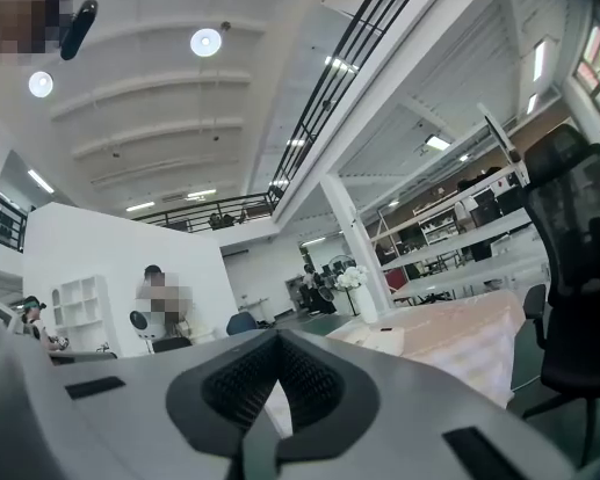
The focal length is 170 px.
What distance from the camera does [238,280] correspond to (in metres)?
5.049

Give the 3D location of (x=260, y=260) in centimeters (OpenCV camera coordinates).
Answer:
(-127.8, 66.2, 553.4)

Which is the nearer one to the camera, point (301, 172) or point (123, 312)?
point (123, 312)

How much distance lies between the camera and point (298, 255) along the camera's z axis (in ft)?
19.953

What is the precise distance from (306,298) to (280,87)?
17.820 feet

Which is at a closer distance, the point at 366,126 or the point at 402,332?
the point at 402,332

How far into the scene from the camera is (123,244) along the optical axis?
6.393ft

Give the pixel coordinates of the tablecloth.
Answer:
(457,344)

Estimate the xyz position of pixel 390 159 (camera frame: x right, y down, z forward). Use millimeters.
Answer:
(1968, -1724, 3416)

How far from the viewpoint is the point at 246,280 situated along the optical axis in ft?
16.891

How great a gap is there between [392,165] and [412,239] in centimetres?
413.7

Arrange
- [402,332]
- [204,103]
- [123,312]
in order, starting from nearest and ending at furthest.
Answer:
[402,332] → [123,312] → [204,103]

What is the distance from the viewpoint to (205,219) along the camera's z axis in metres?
4.843

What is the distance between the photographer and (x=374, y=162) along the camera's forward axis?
3.370m

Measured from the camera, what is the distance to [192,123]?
4.203m

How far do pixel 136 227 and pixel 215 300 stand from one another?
70.00 inches

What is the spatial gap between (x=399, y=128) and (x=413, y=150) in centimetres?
114.6

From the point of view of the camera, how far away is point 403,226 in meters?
1.925
